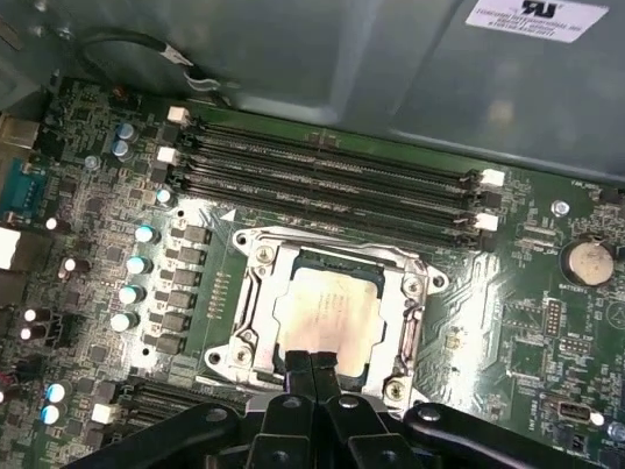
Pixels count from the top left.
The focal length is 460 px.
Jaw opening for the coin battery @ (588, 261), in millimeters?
It's about 24 mm across.
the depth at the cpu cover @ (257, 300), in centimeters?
It's about 21.1 cm away.
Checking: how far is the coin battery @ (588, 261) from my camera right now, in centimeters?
Maybe 21.0 cm.
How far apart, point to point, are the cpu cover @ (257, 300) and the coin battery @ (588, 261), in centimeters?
Approximately 15.3 cm.
